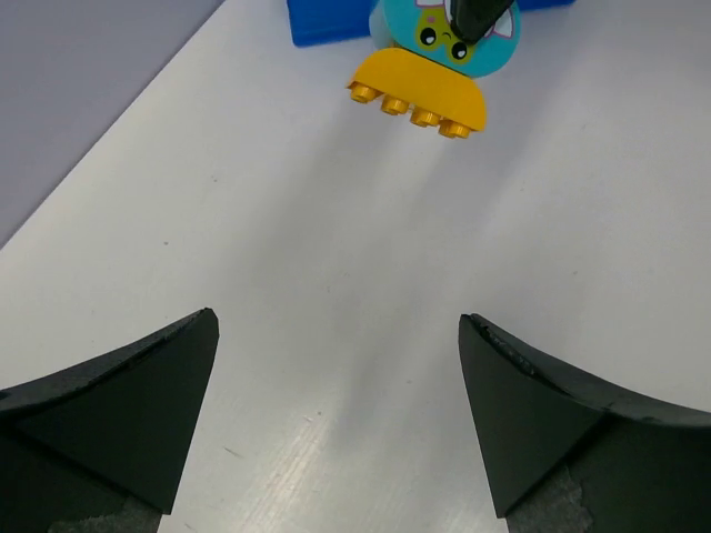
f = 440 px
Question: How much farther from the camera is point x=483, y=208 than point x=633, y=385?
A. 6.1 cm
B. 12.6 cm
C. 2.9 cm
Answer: A

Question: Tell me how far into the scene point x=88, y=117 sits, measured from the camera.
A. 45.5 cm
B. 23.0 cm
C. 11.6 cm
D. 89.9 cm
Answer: A

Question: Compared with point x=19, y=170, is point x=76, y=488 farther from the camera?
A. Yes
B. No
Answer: B

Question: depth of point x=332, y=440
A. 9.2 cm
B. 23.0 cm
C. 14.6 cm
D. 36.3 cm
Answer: D

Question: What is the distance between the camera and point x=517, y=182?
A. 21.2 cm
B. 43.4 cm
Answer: B

